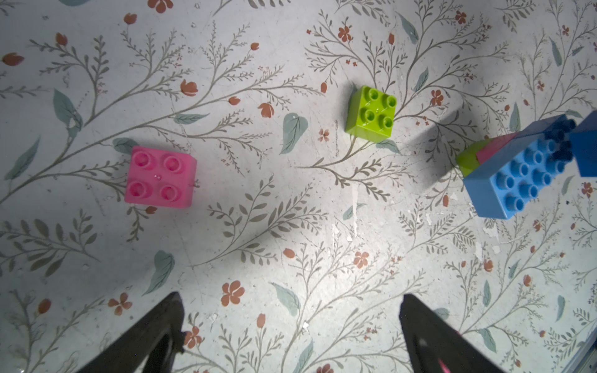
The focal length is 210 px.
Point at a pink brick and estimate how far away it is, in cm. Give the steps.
Pixel: (160, 181)
Edges: (157, 206), (164, 151)
Size in the image = √((164 − 157)² + (206 − 151)²) = 55 px
True size ≈ 3.1 cm
Depth = focal length × true size / size in the image = 210 × 3.1 / 55 = 11.8 cm
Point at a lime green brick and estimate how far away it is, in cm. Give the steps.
Pixel: (370, 122)
Edges: (349, 110), (393, 118)
Size in the image = √((393 − 349)² + (118 − 110)²) = 45 px
True size ≈ 3.5 cm
Depth = focal length × true size / size in the image = 210 × 3.5 / 45 = 16.3 cm
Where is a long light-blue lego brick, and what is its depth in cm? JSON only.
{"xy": [508, 180], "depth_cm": 14.3}
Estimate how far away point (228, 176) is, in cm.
15.3
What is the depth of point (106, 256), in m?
0.133
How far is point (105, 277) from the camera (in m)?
0.132
